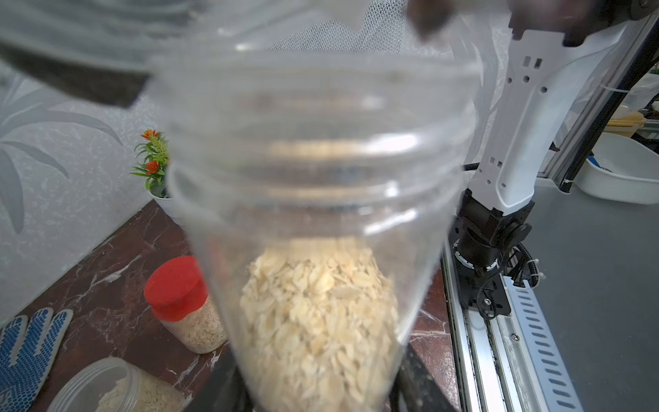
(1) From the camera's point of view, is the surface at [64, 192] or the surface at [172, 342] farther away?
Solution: The surface at [64, 192], I'd say.
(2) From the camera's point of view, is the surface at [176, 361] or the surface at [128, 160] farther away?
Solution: The surface at [128, 160], I'd say.
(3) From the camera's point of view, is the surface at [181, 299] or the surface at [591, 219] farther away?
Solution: The surface at [591, 219], I'd say.
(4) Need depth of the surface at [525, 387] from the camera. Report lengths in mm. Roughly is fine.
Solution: The surface at [525, 387] sits about 302 millimeters away.
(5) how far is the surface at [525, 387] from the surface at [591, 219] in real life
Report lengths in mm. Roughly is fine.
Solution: It comes to 415 millimeters.
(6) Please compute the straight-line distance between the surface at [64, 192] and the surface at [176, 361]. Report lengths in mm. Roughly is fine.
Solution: They're about 414 millimeters apart.
